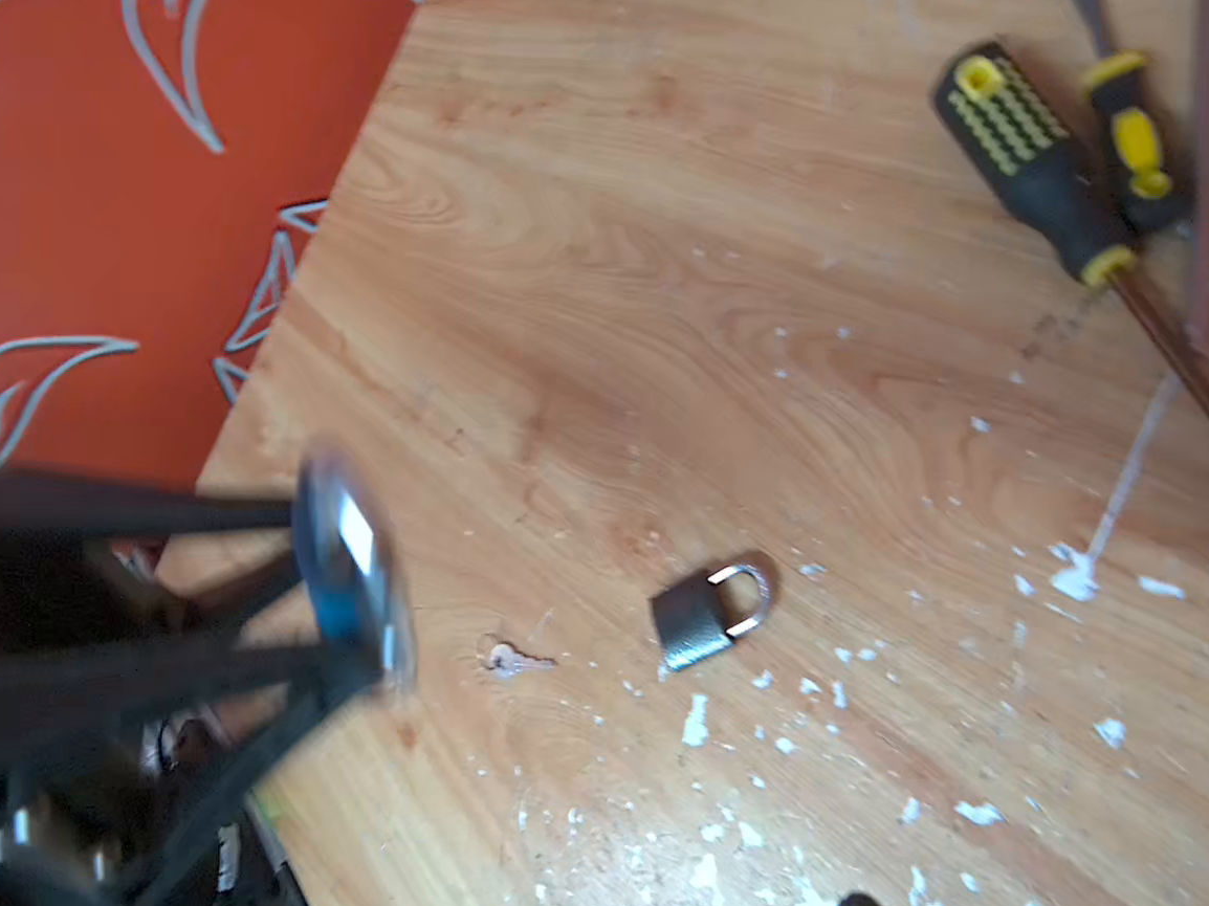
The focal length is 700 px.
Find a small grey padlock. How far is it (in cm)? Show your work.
Position in the image: (690, 615)
Edge pixels: (659, 636), (769, 581)
Size in the image = √((769 − 659)² + (636 − 581)²) = 123 px
True size ≈ 4.9 cm
Distance from the camera = focal length × true size ÷ size in the image = 700 × 4.9 ÷ 123 = 27.9 cm
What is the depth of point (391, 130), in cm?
53.5
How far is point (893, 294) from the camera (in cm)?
27.9
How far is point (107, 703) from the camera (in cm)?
12.9
